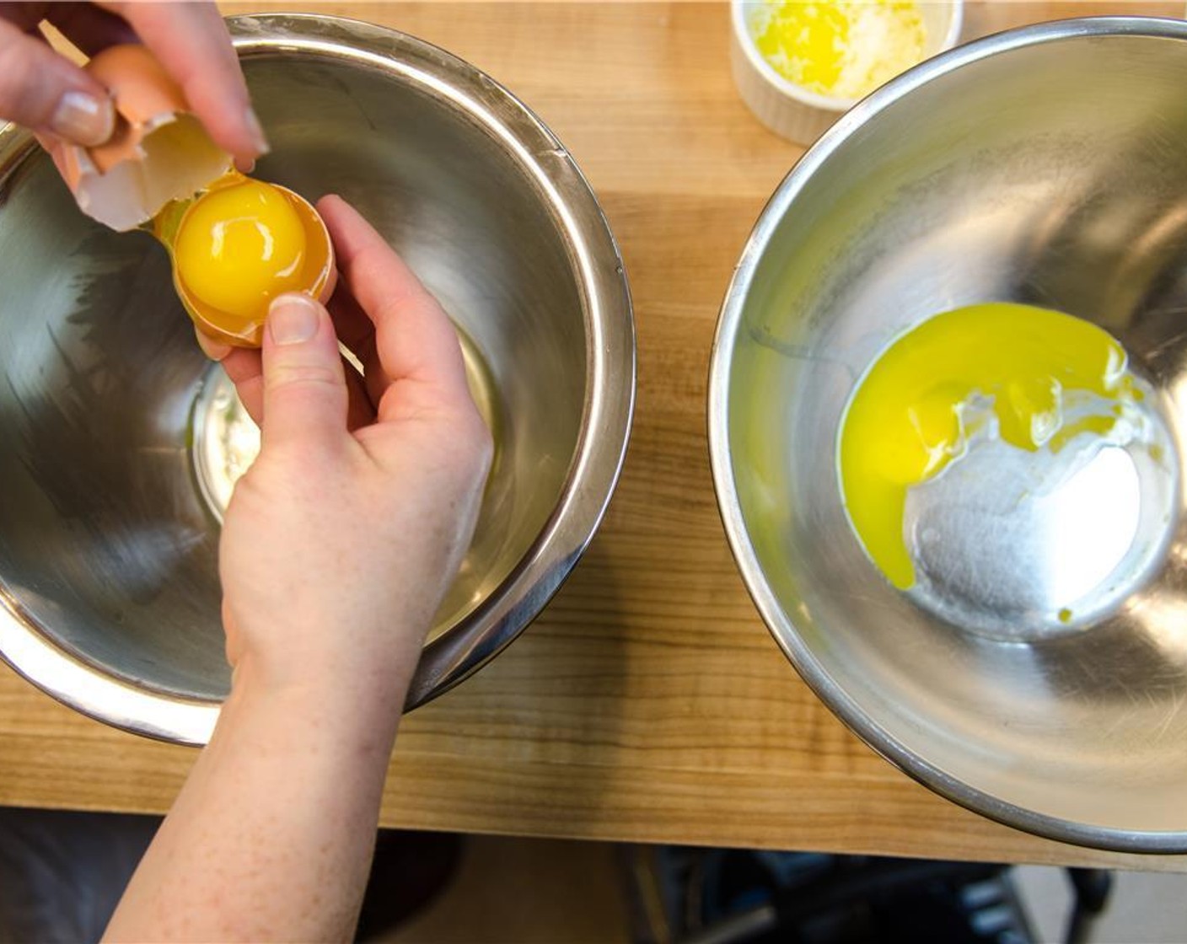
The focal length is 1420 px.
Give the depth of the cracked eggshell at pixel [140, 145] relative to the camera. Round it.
36 centimetres
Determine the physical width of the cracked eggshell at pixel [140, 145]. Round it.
5 centimetres
